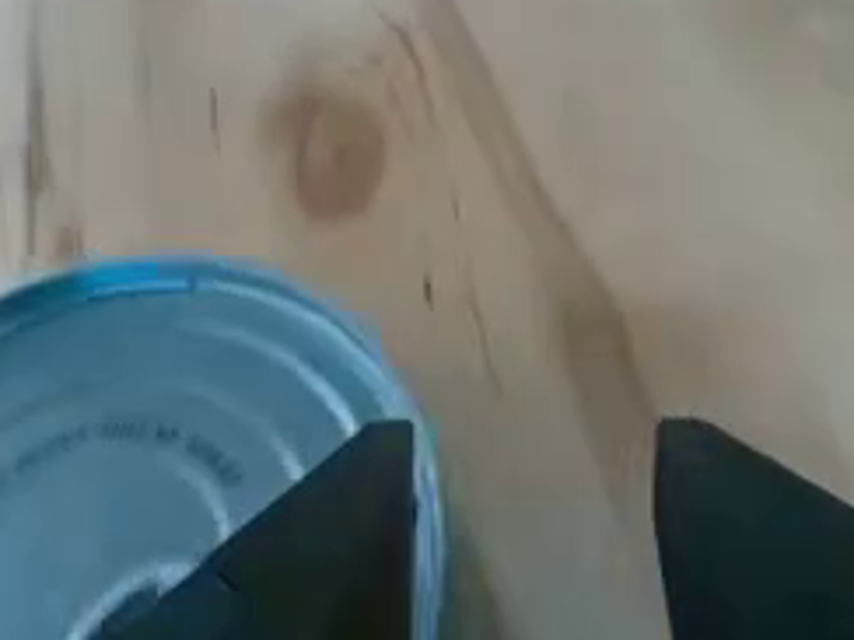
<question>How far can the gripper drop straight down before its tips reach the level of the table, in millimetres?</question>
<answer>40 mm</answer>
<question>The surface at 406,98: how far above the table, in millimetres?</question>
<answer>0 mm</answer>
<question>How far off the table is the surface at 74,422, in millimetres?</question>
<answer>22 mm</answer>
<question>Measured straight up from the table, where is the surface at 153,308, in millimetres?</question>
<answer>24 mm</answer>
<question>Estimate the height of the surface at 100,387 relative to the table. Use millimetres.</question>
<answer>22 mm</answer>
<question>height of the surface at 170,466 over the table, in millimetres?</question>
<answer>19 mm</answer>
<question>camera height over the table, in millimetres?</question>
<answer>140 mm</answer>
